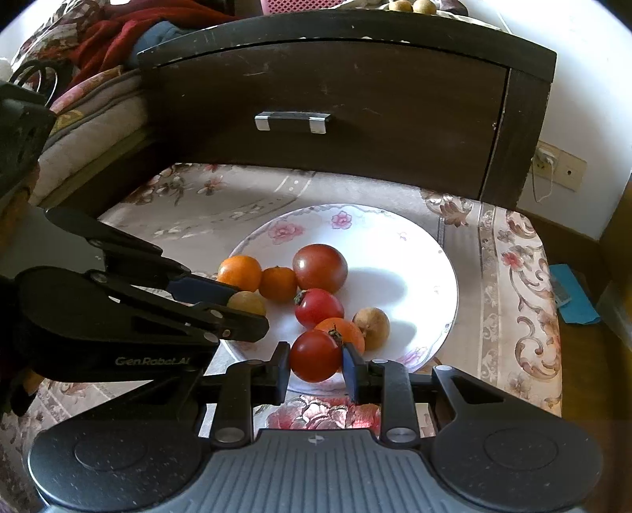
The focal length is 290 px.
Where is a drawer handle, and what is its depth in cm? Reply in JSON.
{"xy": [286, 122], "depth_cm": 30.5}
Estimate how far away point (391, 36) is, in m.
0.204
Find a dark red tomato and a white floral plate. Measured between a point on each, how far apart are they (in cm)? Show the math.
Dark red tomato: pixel (316, 305), depth ≈ 20.1 cm
White floral plate: pixel (400, 271), depth ≈ 24.1 cm
Difference across the image ≈ 7.4 cm
Depth difference = 24.1 − 20.1 = 4.0 cm
Straight-line distance = √(difference across the image² + depth difference²) = √(7.4² + 4.0²) = 8.4 cm
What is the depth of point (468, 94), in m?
0.219
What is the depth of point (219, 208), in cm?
34.8
